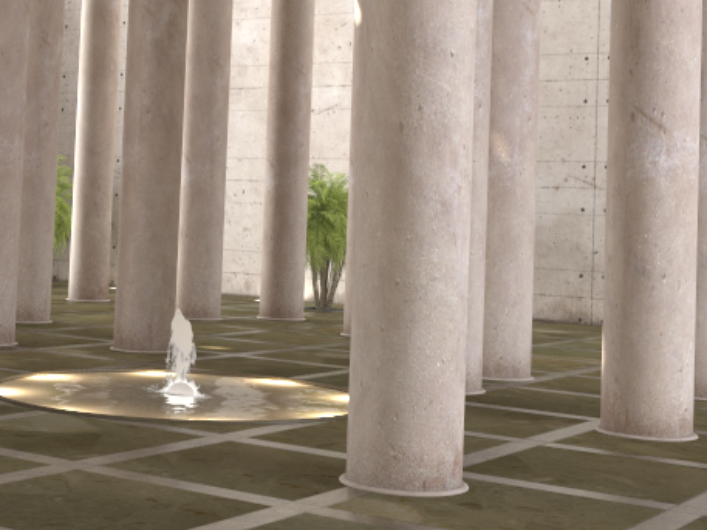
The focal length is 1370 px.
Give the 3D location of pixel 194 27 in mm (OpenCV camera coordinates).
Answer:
(-2761, -4147, 23573)

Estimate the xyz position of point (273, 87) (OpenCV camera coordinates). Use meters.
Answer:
(-1.44, -3.21, 24.63)

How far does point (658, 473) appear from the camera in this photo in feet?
35.7

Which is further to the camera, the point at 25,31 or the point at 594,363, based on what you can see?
the point at 594,363

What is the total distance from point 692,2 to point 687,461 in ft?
13.3

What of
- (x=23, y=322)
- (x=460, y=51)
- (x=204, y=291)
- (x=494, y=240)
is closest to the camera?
(x=460, y=51)

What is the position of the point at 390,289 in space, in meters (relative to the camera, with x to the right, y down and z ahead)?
(0.24, 0.16, 9.40)

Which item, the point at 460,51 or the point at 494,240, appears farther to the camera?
the point at 494,240

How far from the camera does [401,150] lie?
9360 mm

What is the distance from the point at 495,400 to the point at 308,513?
20.8 ft

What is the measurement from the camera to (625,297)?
12.7m

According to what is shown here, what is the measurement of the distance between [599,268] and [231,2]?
8873 mm

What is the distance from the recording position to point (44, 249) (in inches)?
840

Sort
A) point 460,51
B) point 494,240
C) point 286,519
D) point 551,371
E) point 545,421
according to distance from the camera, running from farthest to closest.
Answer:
point 551,371 > point 494,240 > point 545,421 > point 460,51 > point 286,519

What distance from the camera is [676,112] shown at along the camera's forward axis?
494 inches

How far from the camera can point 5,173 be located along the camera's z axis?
57.3 ft

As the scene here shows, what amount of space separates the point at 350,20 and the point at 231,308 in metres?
7.09

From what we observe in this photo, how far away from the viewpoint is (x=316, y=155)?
30159mm

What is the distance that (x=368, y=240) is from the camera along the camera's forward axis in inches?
374

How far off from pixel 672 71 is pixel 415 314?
14.6 feet

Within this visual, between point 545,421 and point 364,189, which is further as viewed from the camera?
point 545,421

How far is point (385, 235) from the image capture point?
9409 millimetres

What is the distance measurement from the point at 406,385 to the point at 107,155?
18.7 metres
